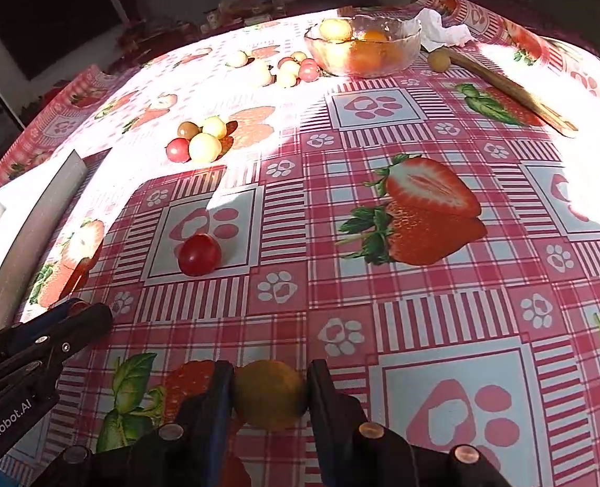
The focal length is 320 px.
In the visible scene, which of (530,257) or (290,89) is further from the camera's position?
(290,89)

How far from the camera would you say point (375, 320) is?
134 mm

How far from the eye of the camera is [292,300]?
148mm

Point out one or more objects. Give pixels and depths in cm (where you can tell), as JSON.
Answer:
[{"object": "wooden stick", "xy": [513, 89]}, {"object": "loose red tomato", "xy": [199, 255], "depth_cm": 15.8}, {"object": "yellow tomato", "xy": [270, 394], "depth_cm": 9.9}]

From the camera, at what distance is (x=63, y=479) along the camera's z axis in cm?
4.2

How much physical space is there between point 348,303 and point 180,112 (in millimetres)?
303

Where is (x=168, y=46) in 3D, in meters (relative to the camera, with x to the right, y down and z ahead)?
(-1.332, -2.199, 2.830)

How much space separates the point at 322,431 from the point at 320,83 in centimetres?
30.9

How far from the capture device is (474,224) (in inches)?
6.15

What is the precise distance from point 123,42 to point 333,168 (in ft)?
12.567

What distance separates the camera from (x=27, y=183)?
0.299 m

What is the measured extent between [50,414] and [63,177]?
0.235m

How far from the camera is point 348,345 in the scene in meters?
0.129

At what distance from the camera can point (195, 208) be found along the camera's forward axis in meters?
0.207

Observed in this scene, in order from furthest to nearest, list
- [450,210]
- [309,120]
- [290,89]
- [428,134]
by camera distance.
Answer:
[290,89]
[309,120]
[428,134]
[450,210]

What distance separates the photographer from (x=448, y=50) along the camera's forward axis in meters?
0.305

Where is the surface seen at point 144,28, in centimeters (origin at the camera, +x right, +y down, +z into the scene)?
(-171.9, -265.9, 288.6)

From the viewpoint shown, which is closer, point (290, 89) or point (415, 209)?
point (415, 209)
